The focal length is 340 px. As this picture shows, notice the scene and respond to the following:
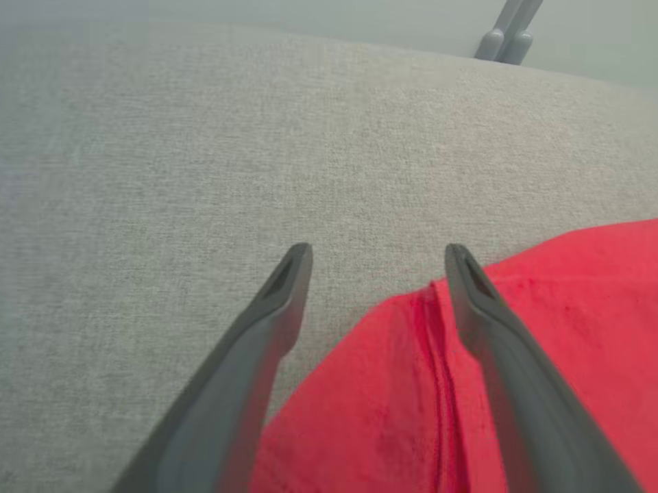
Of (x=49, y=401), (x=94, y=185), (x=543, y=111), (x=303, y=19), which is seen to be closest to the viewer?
(x=49, y=401)

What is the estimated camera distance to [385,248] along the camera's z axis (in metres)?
0.18

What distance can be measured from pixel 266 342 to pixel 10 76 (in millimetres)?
267

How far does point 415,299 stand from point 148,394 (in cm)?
12.1

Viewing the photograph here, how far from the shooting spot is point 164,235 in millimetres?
173

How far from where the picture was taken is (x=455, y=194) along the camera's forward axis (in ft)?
0.64

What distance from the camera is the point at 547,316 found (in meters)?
0.16

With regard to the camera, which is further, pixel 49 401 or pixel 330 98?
pixel 330 98

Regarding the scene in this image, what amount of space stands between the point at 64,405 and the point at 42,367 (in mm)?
19

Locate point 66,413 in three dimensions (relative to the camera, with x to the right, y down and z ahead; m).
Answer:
(-0.102, 0.066, 0.140)

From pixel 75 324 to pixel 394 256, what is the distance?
0.486 feet

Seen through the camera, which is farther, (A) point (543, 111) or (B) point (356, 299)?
(A) point (543, 111)

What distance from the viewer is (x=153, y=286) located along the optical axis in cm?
16.2

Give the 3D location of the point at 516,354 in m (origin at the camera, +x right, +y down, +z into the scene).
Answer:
(0.040, 0.023, 0.068)

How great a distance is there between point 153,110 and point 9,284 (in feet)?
0.38

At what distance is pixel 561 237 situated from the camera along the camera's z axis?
183mm

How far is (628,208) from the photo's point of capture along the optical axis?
20.1 cm

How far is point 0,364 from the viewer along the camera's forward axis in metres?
0.15

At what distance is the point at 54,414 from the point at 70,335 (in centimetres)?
3.1

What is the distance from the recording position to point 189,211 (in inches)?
7.07

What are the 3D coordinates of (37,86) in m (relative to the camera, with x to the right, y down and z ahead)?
(-0.179, -0.099, 0.215)

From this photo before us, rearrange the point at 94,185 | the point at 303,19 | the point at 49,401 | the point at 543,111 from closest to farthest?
the point at 49,401 → the point at 94,185 → the point at 543,111 → the point at 303,19

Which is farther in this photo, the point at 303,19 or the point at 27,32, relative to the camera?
the point at 303,19
